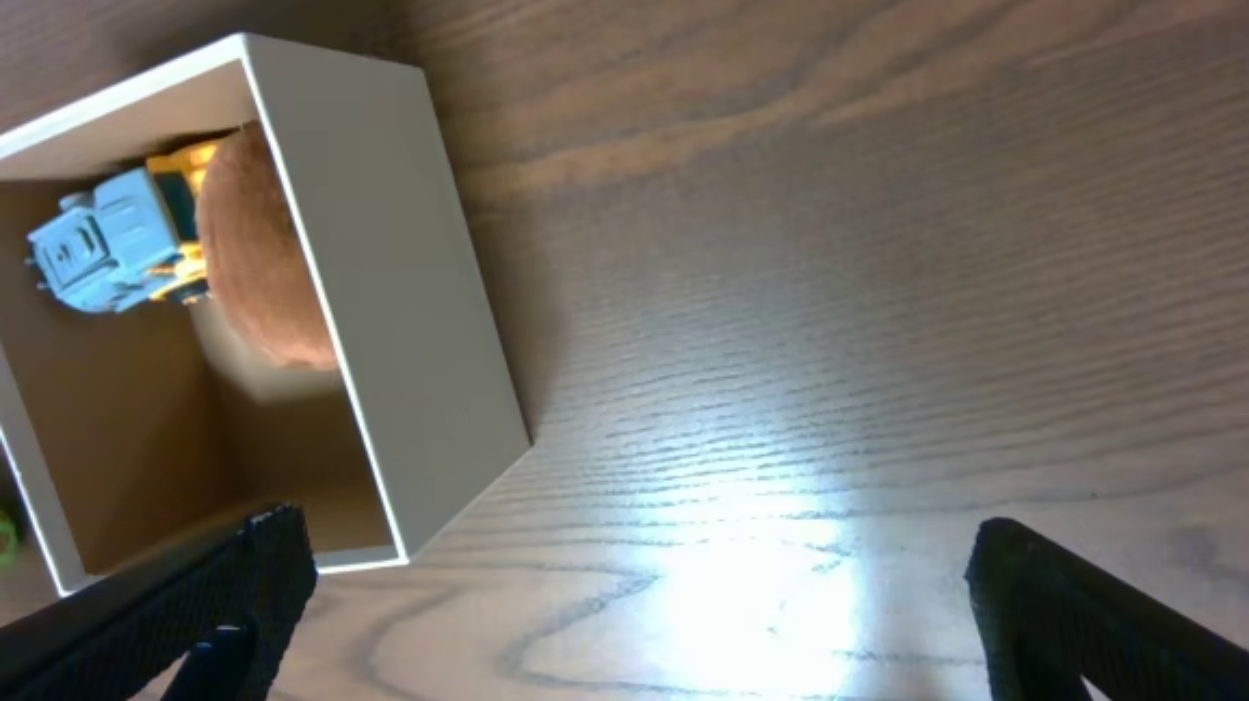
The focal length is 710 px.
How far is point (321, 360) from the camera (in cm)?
27.4
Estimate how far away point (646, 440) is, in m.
0.32
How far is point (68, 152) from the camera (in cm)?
29.3
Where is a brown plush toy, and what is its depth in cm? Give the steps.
Pixel: (258, 269)
Edges: (218, 149), (286, 364)
Span in pixels = sqrt((286 - 218)**2 + (364 - 149)**2) = 225 px
Physical span ~ 8.7 cm
Depth = focal length * physical span / span in pixels = 710 * 8.7 / 225 = 27.5 cm
